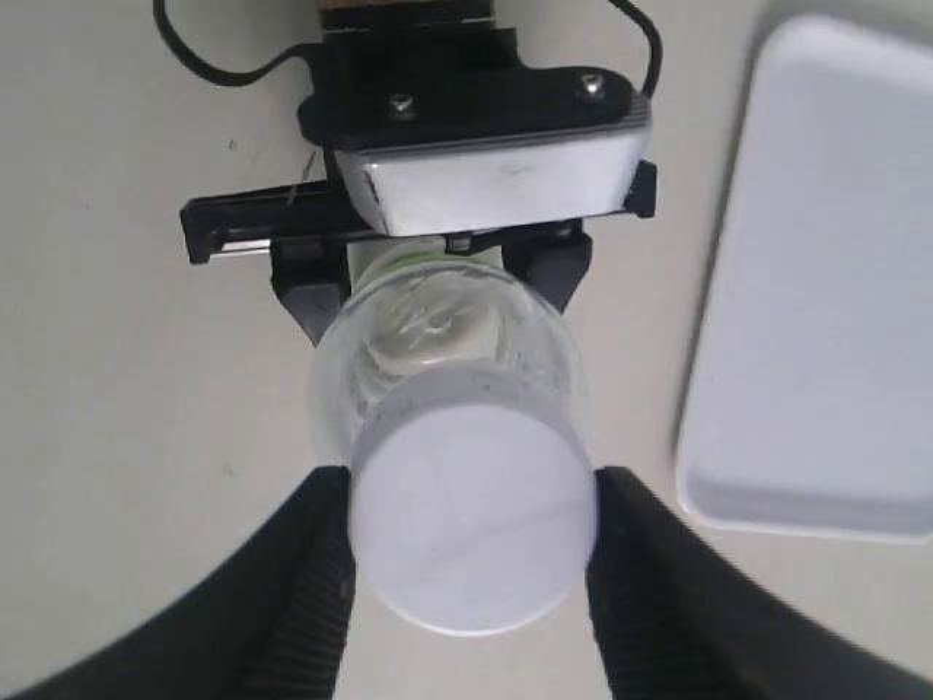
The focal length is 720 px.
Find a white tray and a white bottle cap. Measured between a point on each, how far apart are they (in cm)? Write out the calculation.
White tray: pixel (808, 426), depth ≈ 41.9 cm
White bottle cap: pixel (474, 516), depth ≈ 9.9 cm
Difference in the image plane ≈ 20.0 cm
Depth difference = 41.9 - 9.9 = 32.0 cm
Straight-line distance = √(difference in the image plane² + depth difference²) = √(20.0² + 32.0²) = 37.7 cm
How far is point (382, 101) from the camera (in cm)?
17.6
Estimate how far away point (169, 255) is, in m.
0.313
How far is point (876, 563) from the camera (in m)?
0.451
